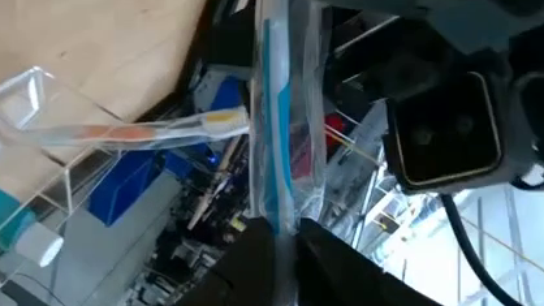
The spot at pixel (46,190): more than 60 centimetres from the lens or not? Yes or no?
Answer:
No
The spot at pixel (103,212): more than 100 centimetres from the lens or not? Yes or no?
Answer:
Yes
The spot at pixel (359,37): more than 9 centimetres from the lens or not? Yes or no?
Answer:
Yes
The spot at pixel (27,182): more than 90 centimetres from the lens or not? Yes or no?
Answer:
No
